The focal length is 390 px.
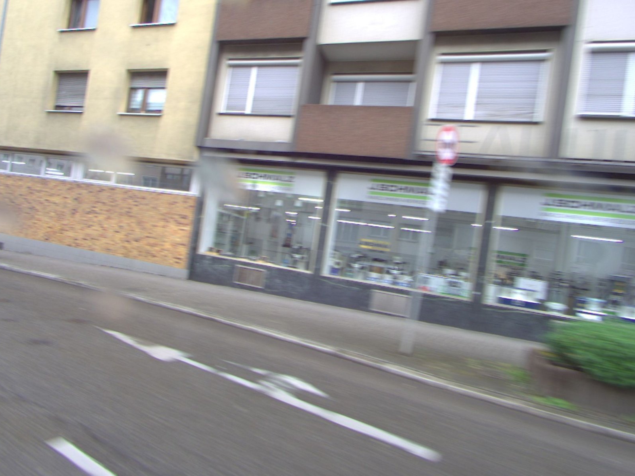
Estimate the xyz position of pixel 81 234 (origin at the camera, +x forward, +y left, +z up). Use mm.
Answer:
(13051, 7964, 123)

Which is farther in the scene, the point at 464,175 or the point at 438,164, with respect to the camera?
the point at 464,175

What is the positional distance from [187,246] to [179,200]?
139 cm

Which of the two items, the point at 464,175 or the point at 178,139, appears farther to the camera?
the point at 178,139

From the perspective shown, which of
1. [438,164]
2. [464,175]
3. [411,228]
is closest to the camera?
[438,164]

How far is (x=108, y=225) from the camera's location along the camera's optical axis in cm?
1269

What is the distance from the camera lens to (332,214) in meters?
10.3

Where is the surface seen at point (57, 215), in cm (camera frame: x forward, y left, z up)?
(1346, 906, 76)

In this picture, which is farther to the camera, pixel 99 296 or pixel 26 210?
pixel 26 210

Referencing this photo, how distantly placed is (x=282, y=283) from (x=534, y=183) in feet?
21.2

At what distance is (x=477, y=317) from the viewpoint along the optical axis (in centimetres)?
897

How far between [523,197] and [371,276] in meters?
3.92

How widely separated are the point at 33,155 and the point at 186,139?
274 inches

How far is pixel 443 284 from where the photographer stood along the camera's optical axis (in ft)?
34.4

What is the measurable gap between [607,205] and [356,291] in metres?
5.66

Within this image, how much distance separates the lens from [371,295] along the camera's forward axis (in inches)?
385

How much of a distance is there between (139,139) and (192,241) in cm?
350

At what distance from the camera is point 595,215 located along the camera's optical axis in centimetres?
850

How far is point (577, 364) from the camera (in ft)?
16.5

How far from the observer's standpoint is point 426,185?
31.6 feet

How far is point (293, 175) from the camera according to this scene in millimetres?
10737

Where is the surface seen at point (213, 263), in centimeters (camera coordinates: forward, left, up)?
(1130, 303, -71)

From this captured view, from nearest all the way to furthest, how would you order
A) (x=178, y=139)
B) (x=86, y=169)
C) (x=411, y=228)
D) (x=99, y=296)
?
(x=99, y=296)
(x=178, y=139)
(x=86, y=169)
(x=411, y=228)
